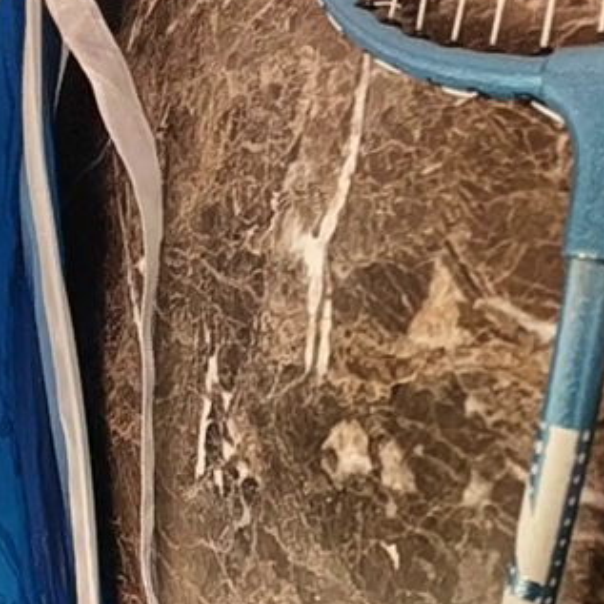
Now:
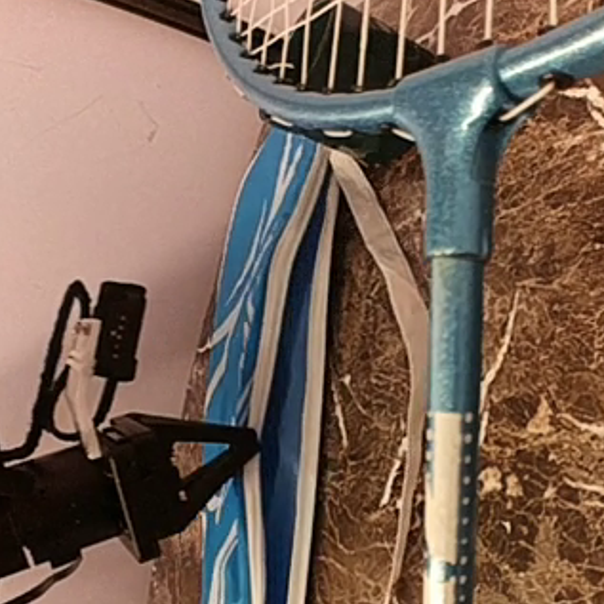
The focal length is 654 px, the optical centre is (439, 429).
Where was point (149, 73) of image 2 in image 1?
out of view
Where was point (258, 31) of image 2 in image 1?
moved
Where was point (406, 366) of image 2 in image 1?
[204, 229]
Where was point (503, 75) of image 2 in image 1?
moved
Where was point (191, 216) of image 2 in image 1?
hidden
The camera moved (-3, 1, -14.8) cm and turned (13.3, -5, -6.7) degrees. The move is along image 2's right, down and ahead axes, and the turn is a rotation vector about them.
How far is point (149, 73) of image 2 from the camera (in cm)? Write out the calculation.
In image 1: out of view, so can't triangulate
Depth ≈ 62.3 cm
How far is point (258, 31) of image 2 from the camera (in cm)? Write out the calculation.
In image 1: it moved, so can't triangulate
Depth ≈ 12.0 cm
